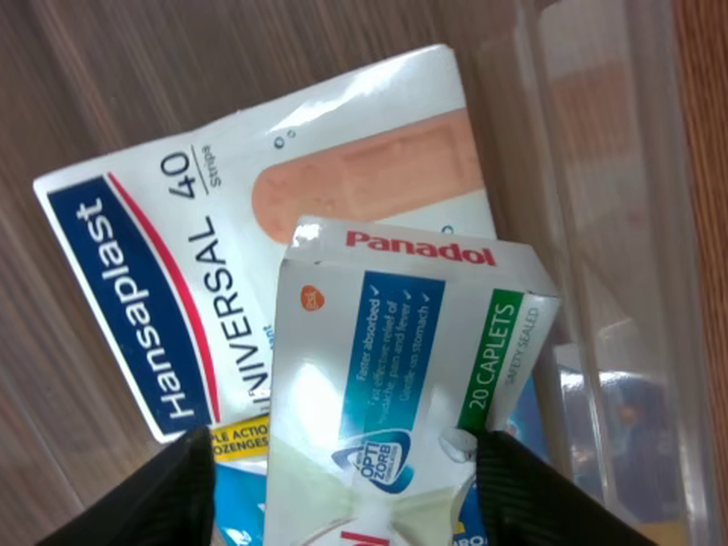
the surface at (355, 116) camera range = 10.8 cm
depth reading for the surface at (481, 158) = 14.9 cm
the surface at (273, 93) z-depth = 14.6 cm
